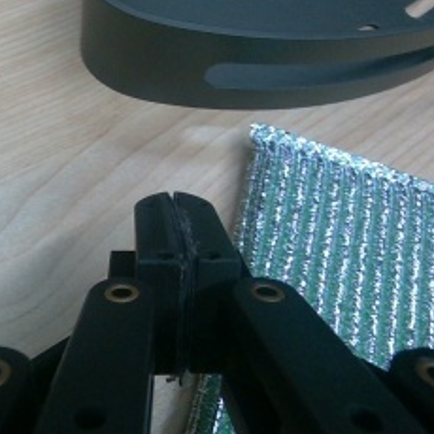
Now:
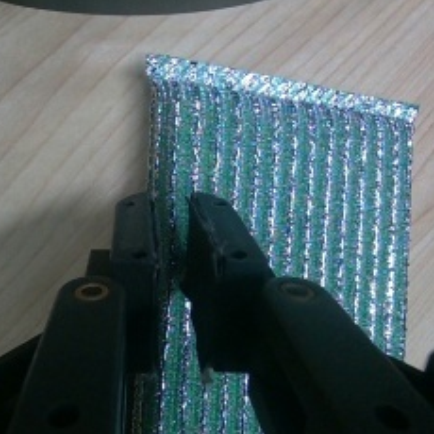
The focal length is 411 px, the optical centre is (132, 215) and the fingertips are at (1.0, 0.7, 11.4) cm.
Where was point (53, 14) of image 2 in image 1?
[168, 106]
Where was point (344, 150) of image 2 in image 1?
[416, 220]
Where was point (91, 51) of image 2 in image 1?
[194, 131]
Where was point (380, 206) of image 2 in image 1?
out of view
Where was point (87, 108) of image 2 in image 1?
[189, 169]
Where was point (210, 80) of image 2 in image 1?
[300, 146]
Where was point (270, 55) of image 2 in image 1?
[339, 141]
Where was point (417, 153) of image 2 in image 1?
out of view
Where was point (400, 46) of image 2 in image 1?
out of view
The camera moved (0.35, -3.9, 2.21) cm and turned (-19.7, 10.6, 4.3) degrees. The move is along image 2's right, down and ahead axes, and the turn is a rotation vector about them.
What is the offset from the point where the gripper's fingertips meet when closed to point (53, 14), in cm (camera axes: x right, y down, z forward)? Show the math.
Match in image 1: (168, 106)
Lens distortion: small
Without the rotation = (168, 106) rotated by (19.7, -10.6, -4.3) degrees = (75, -69)
Shift in y = -69 - 14 = -83 px
Pixels from centre = -69 - 215 = -284 px
Depth = (focal length * move down - pixels from centre * move ahead) / shift = (411 * (-3.9) - (-284) * 2.21) / (-83) = (-1602.9 - (-627.64)) / (-83) = -975.26 / (-83) = 11.8 cm
Right of the camera = (x - centre x) * depth / focal length = (53 - 132) * 11.8 / 411 = -2.3 cm
Down from the camera = (y - centre y) * depth / focal length = (14 - 215) * 11.8 / 411 = -5.8 cm
From the fingertips = (right, down, depth) - fingertips = (-2.3, -5.8, 11.8) - (1.0, 0.7, 11.4) = (-3.3, -6.5, 0.4) cm
If I closed now, would that point be between the fingertips? no
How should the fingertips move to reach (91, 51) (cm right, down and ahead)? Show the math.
Match in image 1: (194, 131)
Lens distortion: small
Without the rotation = (194, 131) rotated by (19.7, -10.6, -4.3) degrees = (107, -35)
Shift in y = -35 - 51 = -86 px
Pixels from centre = -35 - 215 = -250 px
Depth = (focal length * move down - pixels from centre * move ahead) / shift = (411 * (-3.9) - (-250) * 2.21) / (-86) = (-1602.9 - (-552.5)) / (-86) = -1050.4 / (-86) = 12.2 cm
Right of the camera = (x - centre x) * depth / focal length = (91 - 132) * 12.2 / 411 = -1.2 cm
Down from the camera = (y - centre y) * depth / focal length = (51 - 215) * 12.2 / 411 = -4.9 cm
From the fingertips = (right, down, depth) - fingertips = (-1.2, -4.9, 12.2) - (1.0, 0.7, 11.4) = (-2.2, -5.6, 0.8) cm
If I closed now, would that point be between the fingertips? no
